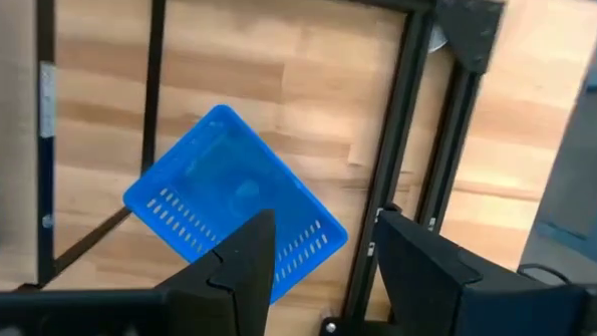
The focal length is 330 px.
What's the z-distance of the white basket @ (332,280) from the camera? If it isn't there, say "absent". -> absent
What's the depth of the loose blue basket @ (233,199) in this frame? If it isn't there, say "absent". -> 32.4 centimeters
